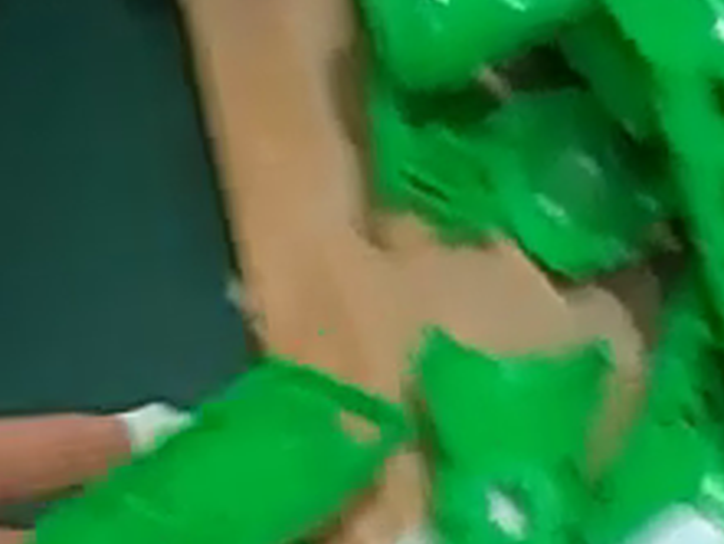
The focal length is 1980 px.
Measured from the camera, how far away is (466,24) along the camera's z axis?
1.790 ft

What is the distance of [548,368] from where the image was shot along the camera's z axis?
534 millimetres

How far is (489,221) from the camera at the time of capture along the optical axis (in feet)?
1.86

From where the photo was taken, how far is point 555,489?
0.51m

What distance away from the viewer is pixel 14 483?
43.7cm

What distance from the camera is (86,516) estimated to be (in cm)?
44.3

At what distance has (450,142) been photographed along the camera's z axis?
22.28 inches

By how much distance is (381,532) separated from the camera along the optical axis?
1.721 ft

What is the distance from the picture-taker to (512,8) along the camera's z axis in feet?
1.78
